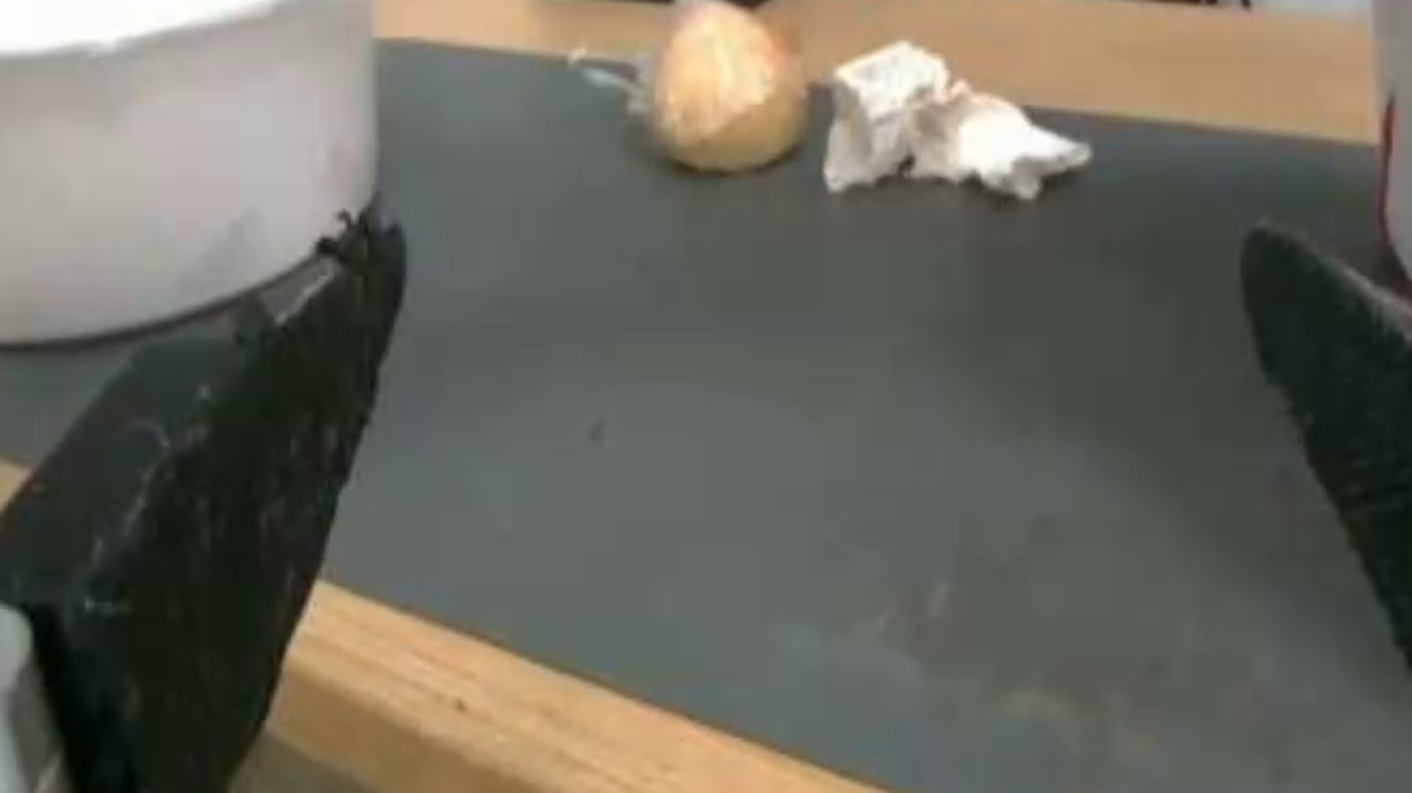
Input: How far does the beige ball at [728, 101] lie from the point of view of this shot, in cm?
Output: Close to 49.6 cm.
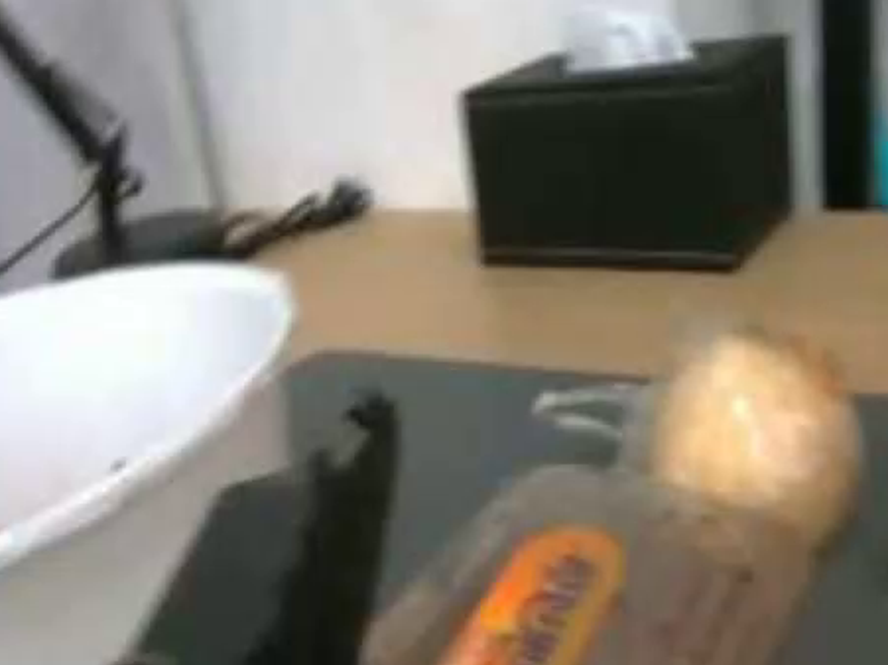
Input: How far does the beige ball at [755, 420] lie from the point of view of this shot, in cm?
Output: Close to 33.3 cm.
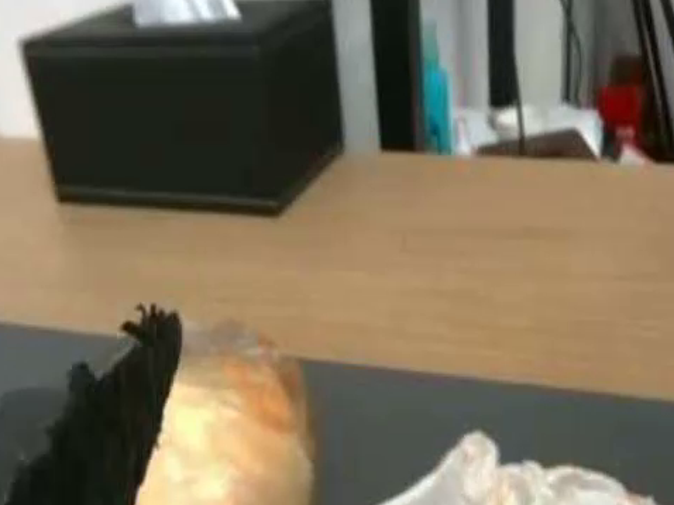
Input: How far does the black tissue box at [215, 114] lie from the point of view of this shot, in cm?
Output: Close to 48.3 cm.
